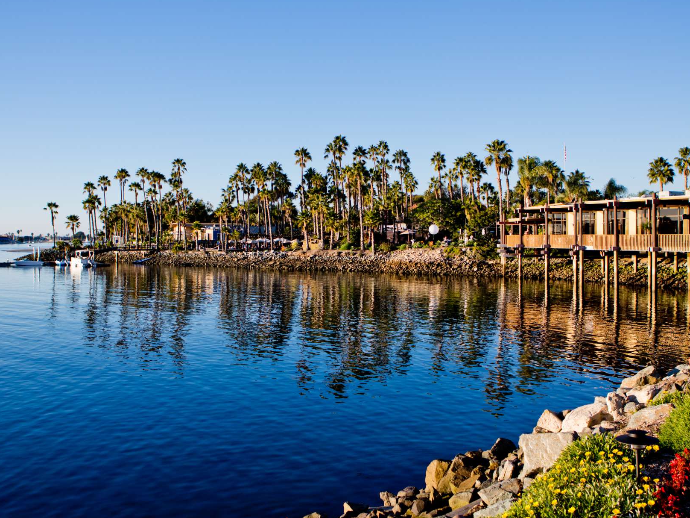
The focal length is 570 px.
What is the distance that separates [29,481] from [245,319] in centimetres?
2971

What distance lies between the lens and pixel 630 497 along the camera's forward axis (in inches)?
313

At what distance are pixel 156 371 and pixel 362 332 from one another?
1482 cm

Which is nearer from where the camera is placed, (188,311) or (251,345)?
(251,345)

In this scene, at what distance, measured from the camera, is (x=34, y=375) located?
27124mm

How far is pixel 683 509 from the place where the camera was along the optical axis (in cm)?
806

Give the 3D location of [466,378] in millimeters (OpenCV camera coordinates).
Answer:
(5442, 5324, 26159)

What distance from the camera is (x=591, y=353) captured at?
3064 centimetres

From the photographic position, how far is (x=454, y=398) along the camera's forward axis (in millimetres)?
23059

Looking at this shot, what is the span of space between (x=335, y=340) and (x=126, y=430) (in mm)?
17726

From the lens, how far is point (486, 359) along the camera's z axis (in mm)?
29833

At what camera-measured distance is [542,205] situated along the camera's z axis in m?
64.3

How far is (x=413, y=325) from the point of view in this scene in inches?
1600

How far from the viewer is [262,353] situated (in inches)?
1272

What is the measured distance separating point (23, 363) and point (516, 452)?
1014 inches

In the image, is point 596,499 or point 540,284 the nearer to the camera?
point 596,499

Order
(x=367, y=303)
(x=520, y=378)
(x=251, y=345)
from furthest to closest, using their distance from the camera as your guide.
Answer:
(x=367, y=303)
(x=251, y=345)
(x=520, y=378)

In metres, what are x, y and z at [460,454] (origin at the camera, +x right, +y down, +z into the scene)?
(3.01, 5.11, 15.34)

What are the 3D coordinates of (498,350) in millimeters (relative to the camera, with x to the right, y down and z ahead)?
(8367, 4986, 31792)

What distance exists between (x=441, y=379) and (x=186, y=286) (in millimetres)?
53377

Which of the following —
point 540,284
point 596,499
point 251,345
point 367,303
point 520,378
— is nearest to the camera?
point 596,499

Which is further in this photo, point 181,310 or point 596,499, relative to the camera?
point 181,310

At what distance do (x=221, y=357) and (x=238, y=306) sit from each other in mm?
21848
